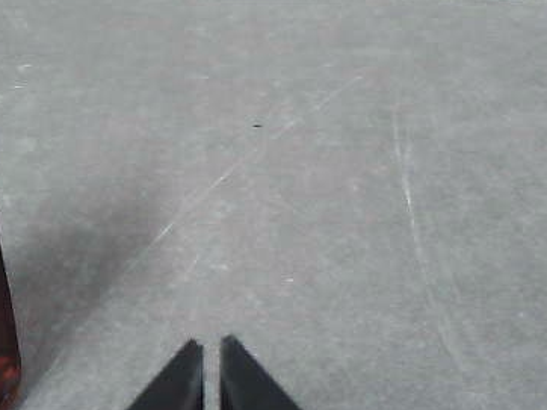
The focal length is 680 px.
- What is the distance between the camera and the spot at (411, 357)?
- 293 millimeters
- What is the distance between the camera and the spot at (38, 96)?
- 463 millimeters
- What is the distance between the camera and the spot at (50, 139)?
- 415 millimeters
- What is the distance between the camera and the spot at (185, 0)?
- 661 millimeters
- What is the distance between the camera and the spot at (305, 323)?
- 303 millimeters
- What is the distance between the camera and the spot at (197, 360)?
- 109 millimeters
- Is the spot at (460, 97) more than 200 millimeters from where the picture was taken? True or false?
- True
